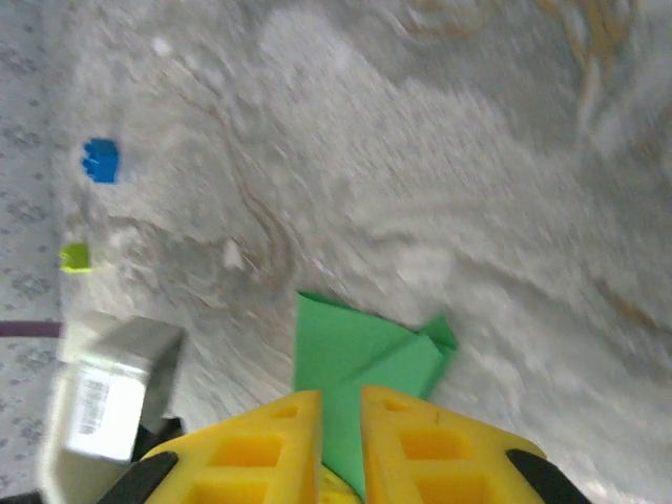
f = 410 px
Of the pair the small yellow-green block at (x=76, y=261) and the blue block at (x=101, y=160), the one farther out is the small yellow-green block.
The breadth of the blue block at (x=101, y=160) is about 0.036 m.
